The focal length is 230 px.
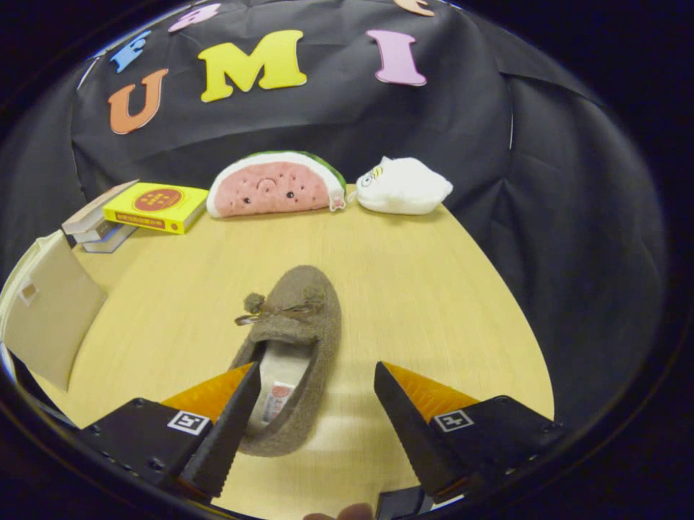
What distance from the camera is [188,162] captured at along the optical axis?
608 millimetres

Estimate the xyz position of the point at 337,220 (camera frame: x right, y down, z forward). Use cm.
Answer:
(-1.9, -9.4, 47.9)

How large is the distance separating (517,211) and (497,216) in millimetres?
113

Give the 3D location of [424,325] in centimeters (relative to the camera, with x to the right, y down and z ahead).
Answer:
(9.3, 8.7, 25.4)

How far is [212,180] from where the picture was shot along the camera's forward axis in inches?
26.68

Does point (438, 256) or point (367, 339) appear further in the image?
point (438, 256)

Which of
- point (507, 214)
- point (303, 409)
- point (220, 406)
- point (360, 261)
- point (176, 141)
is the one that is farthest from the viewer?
point (507, 214)

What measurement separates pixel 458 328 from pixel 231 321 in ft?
0.897

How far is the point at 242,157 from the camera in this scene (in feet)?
2.106

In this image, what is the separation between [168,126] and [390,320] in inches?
37.28

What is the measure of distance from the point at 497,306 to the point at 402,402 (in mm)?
267

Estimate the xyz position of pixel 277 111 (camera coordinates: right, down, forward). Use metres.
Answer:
(-0.201, -0.535, 0.555)

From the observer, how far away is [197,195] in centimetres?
49.6

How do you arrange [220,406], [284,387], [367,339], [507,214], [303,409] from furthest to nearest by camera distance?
[507,214] > [367,339] > [284,387] > [303,409] > [220,406]

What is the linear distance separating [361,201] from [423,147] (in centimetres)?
41.5

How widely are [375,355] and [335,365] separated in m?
0.043

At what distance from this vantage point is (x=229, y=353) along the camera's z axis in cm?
20.6

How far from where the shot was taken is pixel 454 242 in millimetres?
430

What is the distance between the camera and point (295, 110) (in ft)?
1.837

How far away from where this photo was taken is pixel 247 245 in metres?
0.390

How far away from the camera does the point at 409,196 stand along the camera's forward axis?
0.432 meters

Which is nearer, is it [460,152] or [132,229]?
[132,229]
